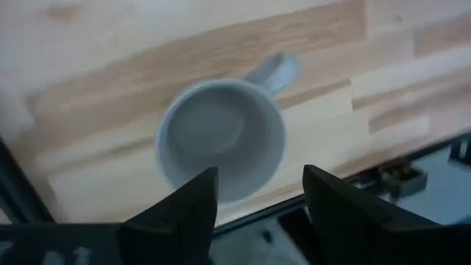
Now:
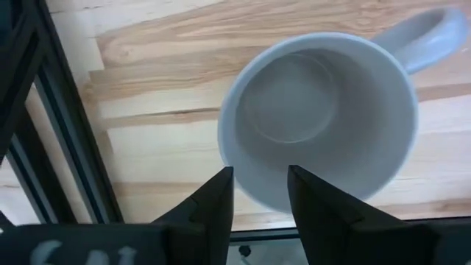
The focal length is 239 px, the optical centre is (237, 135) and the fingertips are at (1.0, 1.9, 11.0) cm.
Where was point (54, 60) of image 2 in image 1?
out of view
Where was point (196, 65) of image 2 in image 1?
[124, 107]
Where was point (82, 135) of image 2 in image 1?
[21, 187]
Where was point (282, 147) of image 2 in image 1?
[209, 158]
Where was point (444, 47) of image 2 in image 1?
[289, 74]
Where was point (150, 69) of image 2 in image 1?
[82, 117]
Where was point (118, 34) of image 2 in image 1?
[46, 91]
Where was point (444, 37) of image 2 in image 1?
[286, 70]
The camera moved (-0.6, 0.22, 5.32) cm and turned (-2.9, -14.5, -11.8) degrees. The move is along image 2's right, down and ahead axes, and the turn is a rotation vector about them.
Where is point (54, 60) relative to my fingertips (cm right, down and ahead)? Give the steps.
Same point in image 1: out of view, so can't triangulate
Depth ≈ 19.1 cm
Right of the camera ≈ -14.9 cm
Down from the camera ≈ -6.0 cm
Offset = (right, down, depth) − fingertips = (-14.9, -6.0, 19.1) − (1.0, 1.9, 11.0) = (-15.9, -7.9, 8.1) cm
Would the fingertips close on that exact spot? no
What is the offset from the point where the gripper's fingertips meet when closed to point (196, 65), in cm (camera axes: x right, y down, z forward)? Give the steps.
Same point in image 1: (124, 107)
Lens distortion: small
With the camera's turn undone = (124, 107) rotated by (2.9, 14.5, 11.8) degrees = (199, 82)
Parallax in y = 82 − 65 = 17 px
Pixels from centre = 82 − 135 = -53 px
Depth = (focal length × move down − pixels from centre × move ahead) ÷ parallax = (239 × 0.22 − (-53) × 5.32) ÷ 17 = (52.58 − (-281.96)) ÷ 17 = 334.54 ÷ 17 = 19.7 cm
Right of the camera = (x − centre x) × depth ÷ focal length = (196 − 237) × 19.7 ÷ 239 = -3.4 cm
Down from the camera = (y − centre y) × depth ÷ focal length = (65 − 135) × 19.7 ÷ 239 = -5.8 cm
Offset = (right, down, depth) − fingertips = (-3.4, -5.8, 19.7) − (1.0, 1.9, 11.0) = (-4.4, -7.7, 8.7) cm
Would the fingertips close on that exact spot? no
